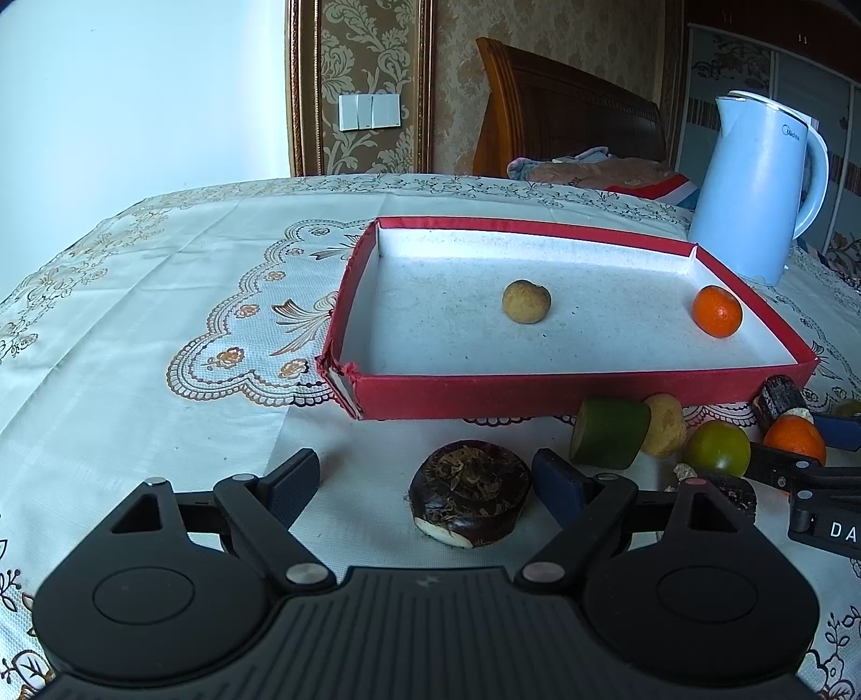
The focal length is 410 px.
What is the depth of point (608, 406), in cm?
15.4
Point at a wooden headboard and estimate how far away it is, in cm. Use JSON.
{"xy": [548, 110], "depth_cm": 116.2}
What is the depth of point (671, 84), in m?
1.99
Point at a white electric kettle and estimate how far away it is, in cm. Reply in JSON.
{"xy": [748, 219], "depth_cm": 34.3}
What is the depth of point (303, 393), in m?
0.20
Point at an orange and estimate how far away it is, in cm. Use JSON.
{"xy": [715, 309], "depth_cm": 24.0}
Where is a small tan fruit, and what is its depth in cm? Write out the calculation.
Position in the image: (524, 300)
Endpoints: (503, 294), (547, 311)
Span in pixels = sqrt((547 - 503)^2 + (311 - 294)^2) = 47 px
Physical span ≈ 3.0 cm
Depth = focal length * physical span / span in pixels = 410 * 3.0 / 47 = 26.2 cm
